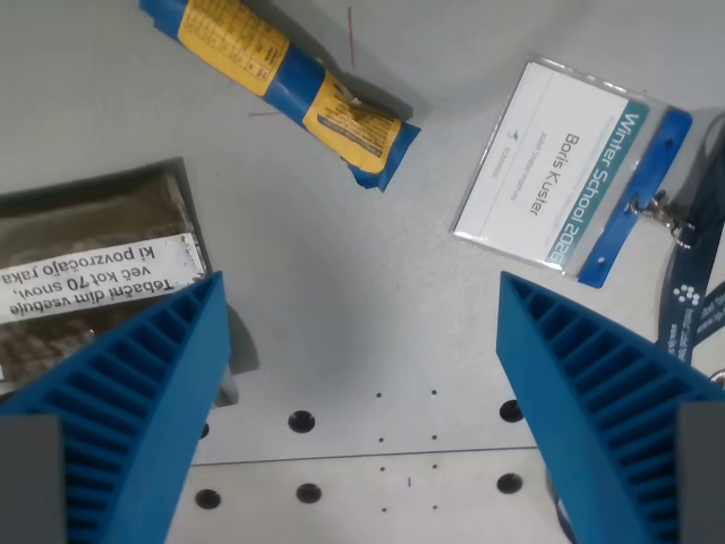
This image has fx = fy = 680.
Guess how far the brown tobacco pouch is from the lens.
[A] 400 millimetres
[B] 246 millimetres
[A] 400 millimetres
